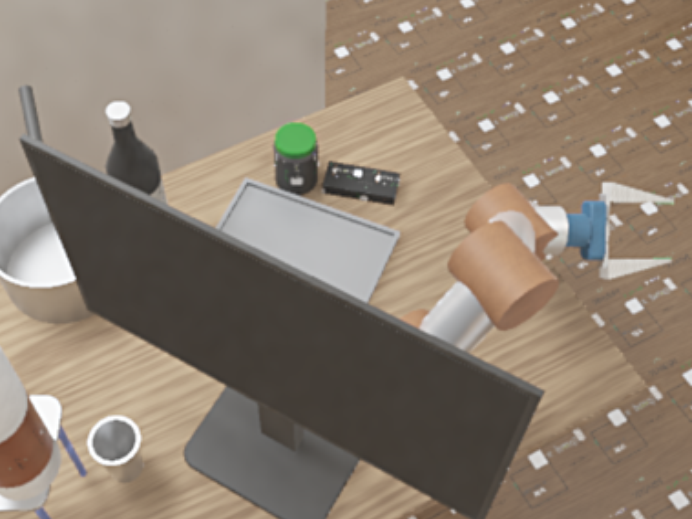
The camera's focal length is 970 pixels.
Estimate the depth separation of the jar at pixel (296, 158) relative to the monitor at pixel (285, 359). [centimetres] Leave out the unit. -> 42
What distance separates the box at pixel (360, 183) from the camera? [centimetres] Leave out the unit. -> 158
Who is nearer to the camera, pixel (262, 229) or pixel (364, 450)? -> pixel (364, 450)
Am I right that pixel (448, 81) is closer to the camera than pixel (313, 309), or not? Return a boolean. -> False
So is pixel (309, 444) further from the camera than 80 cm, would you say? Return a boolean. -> True
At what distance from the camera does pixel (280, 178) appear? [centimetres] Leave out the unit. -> 156
